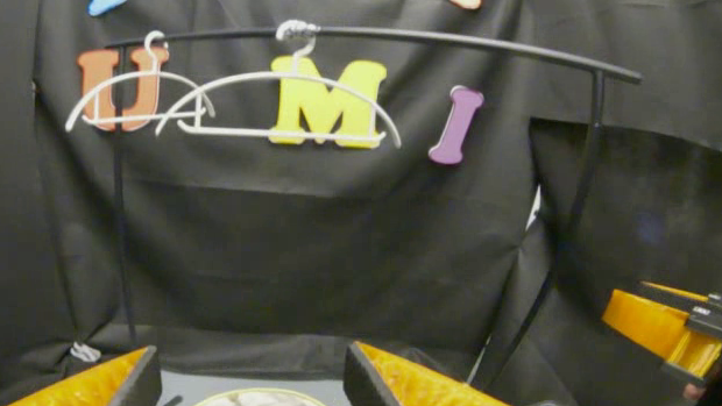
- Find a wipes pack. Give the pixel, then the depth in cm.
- I can't spot any wipes pack.
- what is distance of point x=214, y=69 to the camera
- 93.3 cm
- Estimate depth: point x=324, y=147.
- 104.8 cm
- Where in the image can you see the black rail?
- x=446, y=41
